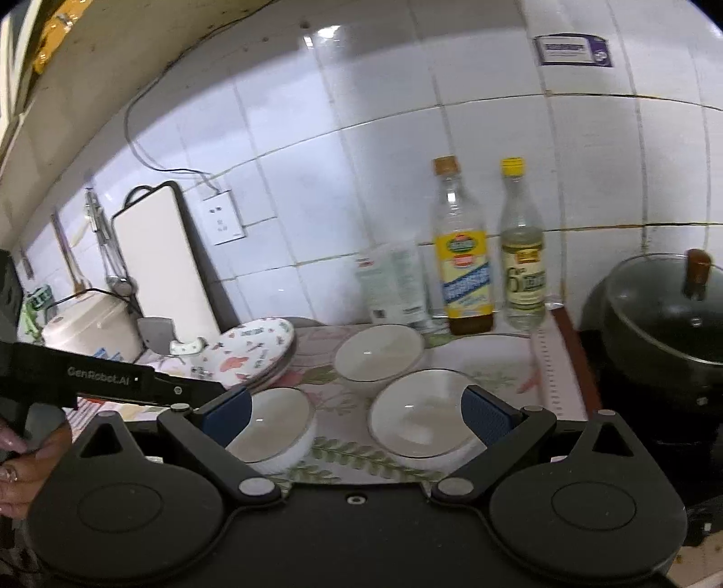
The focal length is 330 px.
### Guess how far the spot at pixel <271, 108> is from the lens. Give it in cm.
45.5

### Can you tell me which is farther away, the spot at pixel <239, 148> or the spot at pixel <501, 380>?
spot at pixel <239, 148>

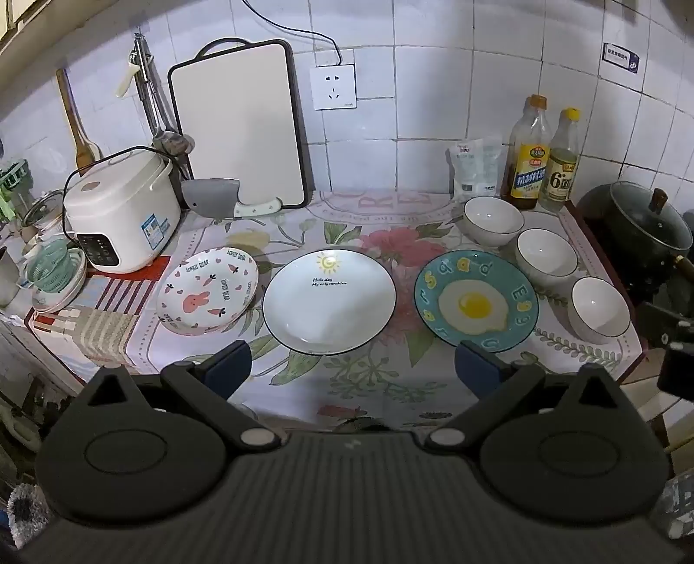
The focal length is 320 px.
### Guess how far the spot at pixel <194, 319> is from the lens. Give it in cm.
50.8

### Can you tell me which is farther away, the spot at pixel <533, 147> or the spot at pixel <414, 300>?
spot at pixel <533, 147>

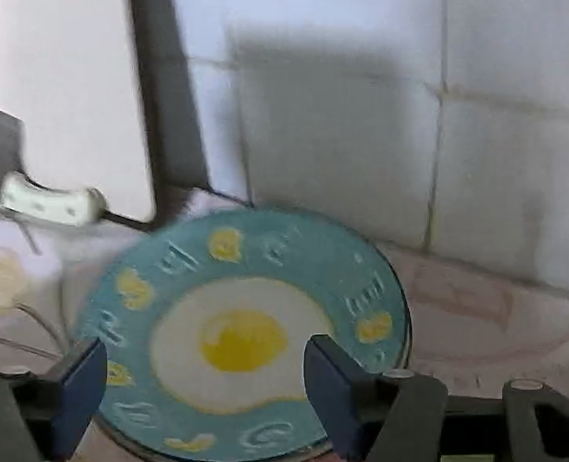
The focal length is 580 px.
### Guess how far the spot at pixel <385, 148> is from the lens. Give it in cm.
40.4

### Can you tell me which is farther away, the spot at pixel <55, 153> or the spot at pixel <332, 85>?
spot at pixel <55, 153>

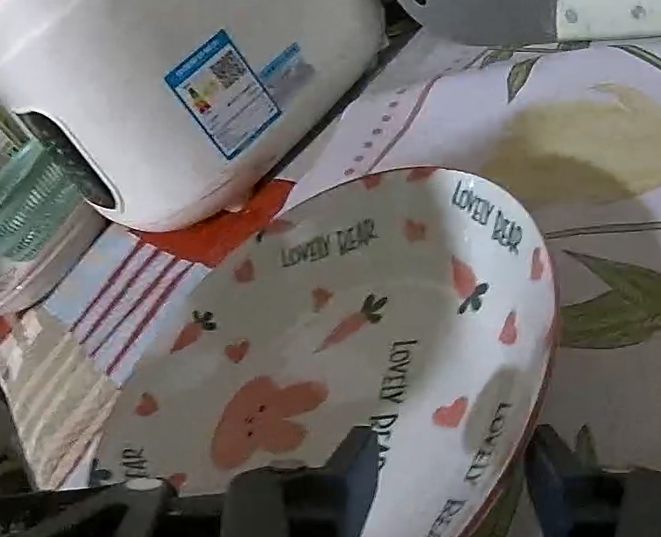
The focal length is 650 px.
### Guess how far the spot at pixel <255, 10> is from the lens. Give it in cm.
37.5

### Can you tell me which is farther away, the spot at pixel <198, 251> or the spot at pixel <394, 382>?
spot at pixel <198, 251>

